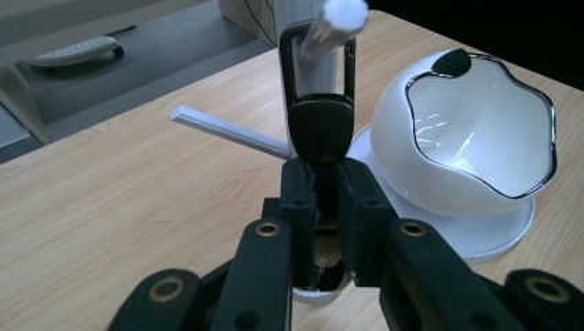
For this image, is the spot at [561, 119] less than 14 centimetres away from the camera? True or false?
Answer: False.
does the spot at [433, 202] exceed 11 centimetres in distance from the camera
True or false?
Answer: True.
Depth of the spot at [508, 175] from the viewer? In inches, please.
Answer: 9.4 inches.
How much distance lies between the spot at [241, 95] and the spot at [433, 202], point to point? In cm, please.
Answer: 26.9 centimetres.
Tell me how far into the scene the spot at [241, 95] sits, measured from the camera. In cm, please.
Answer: 39.0 centimetres.
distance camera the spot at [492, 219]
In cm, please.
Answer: 24.5 centimetres.
